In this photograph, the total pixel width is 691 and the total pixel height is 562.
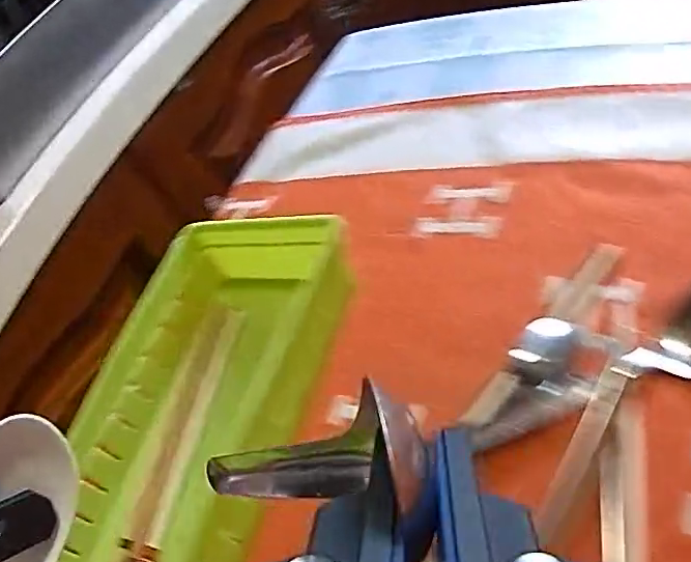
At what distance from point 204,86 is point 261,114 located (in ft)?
0.309

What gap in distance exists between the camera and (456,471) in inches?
4.12

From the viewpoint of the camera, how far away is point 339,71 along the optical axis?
1.818ft

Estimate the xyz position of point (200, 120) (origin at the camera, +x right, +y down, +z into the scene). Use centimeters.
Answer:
(-14.7, -15.8, 61.0)

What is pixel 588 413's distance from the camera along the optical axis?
245 mm

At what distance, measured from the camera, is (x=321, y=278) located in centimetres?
32.0

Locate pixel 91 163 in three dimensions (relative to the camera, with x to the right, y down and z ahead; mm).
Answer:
(-206, -93, 477)

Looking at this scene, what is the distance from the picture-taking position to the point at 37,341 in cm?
45.8

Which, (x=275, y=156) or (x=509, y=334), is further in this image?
(x=275, y=156)

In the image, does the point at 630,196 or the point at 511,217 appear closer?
the point at 630,196

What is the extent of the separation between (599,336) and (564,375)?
0.089 feet

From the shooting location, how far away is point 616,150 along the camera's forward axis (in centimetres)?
33.9

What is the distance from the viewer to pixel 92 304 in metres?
0.506

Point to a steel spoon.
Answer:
[311, 459]

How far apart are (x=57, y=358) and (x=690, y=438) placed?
0.450 metres

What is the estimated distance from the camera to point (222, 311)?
1.305 feet

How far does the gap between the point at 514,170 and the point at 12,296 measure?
0.356m

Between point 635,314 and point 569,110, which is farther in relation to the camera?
point 569,110
